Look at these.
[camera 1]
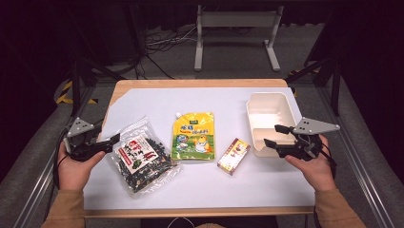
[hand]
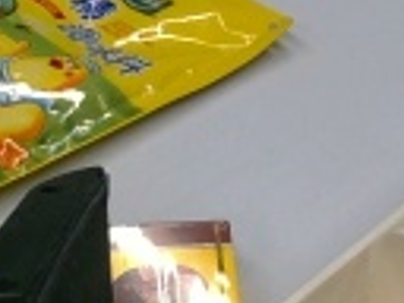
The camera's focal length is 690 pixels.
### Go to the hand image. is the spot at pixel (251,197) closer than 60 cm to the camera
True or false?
true

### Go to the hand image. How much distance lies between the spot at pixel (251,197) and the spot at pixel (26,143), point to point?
~9.7 cm

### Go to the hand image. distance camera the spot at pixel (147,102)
~32.0 cm

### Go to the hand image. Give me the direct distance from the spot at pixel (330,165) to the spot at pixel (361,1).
~13.8 cm

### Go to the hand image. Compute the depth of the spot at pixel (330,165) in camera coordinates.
~31.0 cm

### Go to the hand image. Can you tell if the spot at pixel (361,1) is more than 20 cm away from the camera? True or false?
true

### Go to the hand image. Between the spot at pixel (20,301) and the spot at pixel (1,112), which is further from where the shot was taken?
the spot at pixel (1,112)

